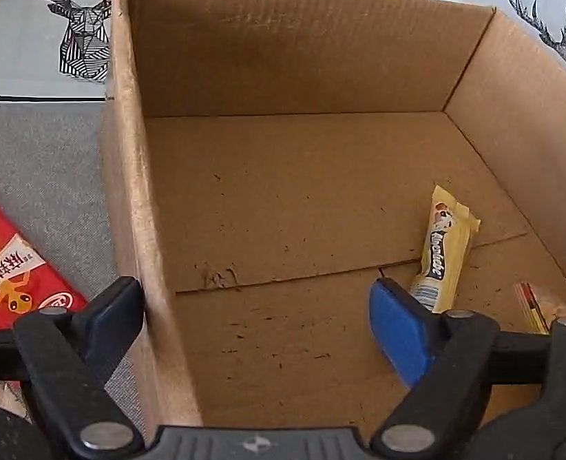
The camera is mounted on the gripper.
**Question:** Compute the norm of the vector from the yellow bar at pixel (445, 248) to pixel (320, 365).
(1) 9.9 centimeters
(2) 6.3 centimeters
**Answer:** 1

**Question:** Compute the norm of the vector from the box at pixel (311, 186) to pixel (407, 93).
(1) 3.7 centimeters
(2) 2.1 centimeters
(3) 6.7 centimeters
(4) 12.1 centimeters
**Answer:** 4

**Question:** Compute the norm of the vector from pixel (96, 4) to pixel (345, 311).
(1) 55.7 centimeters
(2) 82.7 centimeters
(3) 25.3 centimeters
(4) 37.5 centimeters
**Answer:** 4

